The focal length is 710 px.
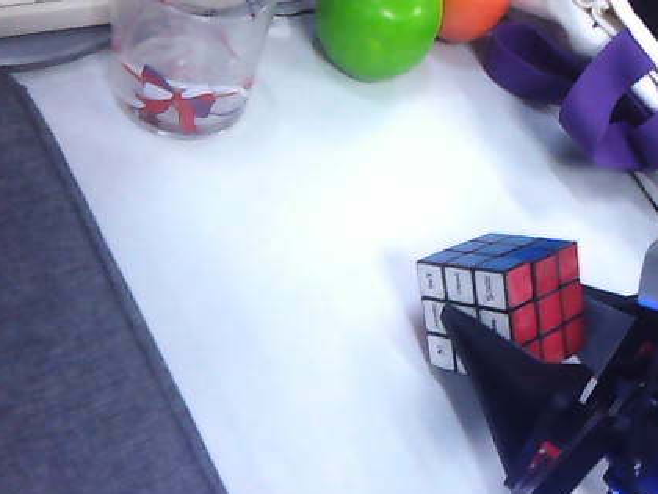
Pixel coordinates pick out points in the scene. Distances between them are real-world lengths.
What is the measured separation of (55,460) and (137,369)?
45 millimetres

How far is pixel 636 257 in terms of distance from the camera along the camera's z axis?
45.5cm

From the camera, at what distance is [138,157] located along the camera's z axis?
0.393 metres

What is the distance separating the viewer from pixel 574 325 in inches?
13.43

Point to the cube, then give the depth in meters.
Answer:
(505, 303), 0.315 meters

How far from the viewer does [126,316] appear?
1.055ft

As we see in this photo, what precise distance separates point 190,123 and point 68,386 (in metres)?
0.159

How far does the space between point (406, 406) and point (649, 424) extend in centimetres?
11.8

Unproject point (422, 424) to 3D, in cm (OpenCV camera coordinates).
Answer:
(4.6, 8.8, 35.2)

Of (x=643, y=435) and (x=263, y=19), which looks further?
(x=263, y=19)

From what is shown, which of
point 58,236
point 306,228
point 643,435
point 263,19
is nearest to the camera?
point 643,435

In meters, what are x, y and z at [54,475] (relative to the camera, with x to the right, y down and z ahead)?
(-0.101, 0.085, 0.281)

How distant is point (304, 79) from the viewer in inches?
18.06

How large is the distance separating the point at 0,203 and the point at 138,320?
80 millimetres

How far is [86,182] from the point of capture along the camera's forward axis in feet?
1.234

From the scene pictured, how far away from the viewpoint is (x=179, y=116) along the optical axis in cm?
39.0

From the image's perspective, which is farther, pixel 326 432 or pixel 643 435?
pixel 326 432

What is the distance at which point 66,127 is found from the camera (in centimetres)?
39.1
